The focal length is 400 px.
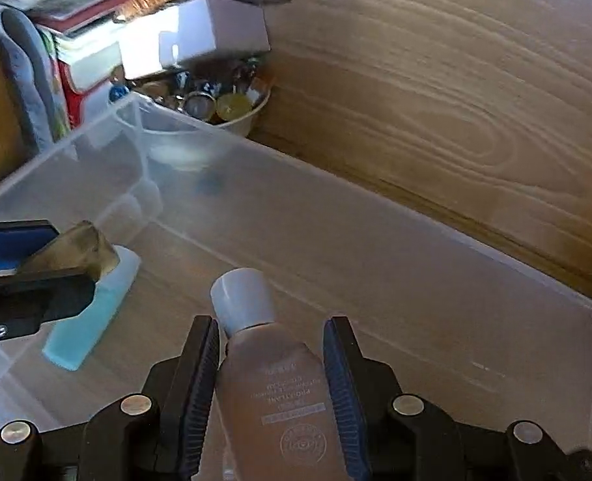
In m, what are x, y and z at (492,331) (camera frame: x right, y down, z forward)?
(0.095, 0.044, 0.175)

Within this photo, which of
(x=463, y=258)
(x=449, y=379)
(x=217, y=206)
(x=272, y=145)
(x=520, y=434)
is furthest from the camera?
(x=272, y=145)

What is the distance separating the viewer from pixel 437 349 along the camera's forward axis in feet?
0.650

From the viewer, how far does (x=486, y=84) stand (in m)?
0.212

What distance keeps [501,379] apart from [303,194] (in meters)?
0.145

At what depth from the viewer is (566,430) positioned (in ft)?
0.385

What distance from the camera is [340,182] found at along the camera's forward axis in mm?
165

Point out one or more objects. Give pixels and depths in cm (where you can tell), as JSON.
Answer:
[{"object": "white cap", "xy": [243, 299], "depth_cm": 12.3}, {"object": "clear plastic bin", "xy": [481, 309]}]

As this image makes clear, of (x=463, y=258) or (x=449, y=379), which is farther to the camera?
(x=449, y=379)

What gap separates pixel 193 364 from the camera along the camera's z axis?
3.70 inches

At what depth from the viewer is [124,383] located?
16.9cm

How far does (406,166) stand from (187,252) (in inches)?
6.31

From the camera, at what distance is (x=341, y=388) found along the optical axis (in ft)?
0.311

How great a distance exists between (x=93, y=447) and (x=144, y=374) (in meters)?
0.120

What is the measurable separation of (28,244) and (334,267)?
0.139m

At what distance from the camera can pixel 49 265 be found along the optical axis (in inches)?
4.91

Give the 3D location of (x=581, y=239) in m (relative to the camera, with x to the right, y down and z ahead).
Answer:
(0.208, 0.000, 0.239)

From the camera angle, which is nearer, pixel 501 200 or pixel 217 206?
pixel 217 206
